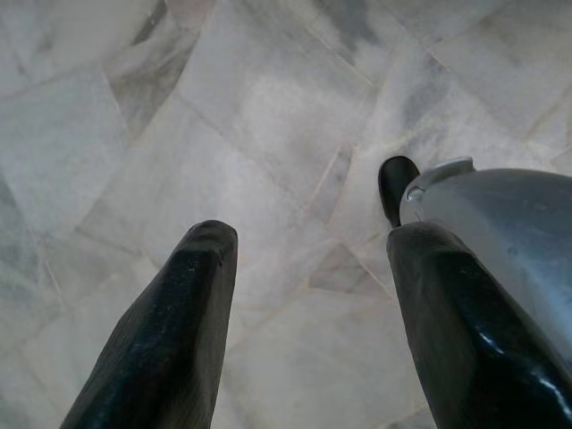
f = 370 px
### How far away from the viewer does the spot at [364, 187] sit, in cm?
Somewhere near 62.3 cm.

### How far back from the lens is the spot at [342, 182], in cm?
62.8 cm or so.

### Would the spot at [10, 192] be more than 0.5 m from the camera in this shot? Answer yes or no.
Yes

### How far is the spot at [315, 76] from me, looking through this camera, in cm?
I'd estimate 62.5 cm.

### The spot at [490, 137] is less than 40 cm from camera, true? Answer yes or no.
No

